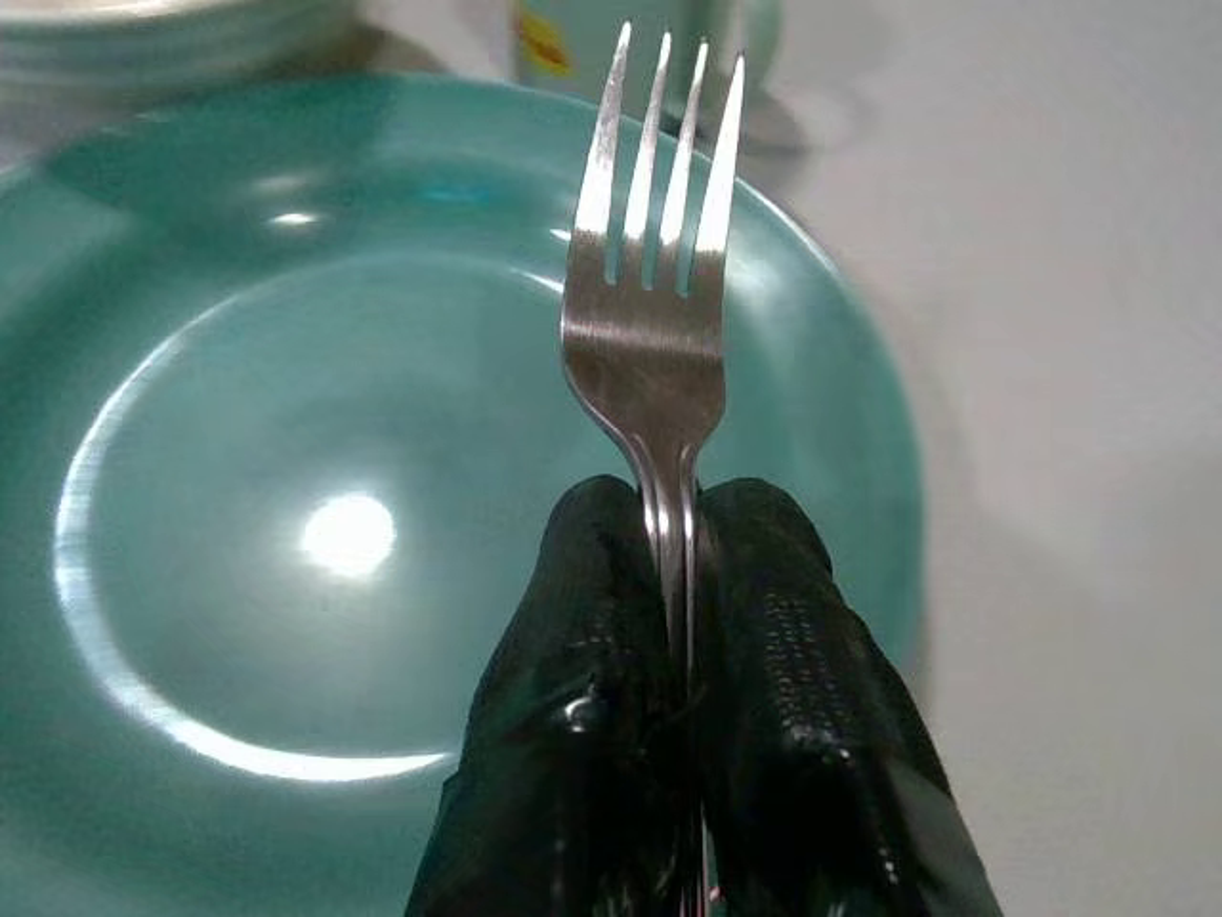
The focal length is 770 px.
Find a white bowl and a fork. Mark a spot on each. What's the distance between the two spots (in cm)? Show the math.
White bowl: at (128, 48), depth: about 16.9 cm
Fork: at (638, 325), depth: about 11.6 cm
Offset across the image: about 13.0 cm
Depth offset = 16.9 - 11.6 = 5.3 cm
Straight-line distance = sqrt(offset across the image^2 + depth offset^2) = sqrt(13.0^2 + 5.3^2) = 14.0 cm
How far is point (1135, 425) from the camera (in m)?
0.197
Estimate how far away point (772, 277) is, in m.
0.194
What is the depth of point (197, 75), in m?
0.186
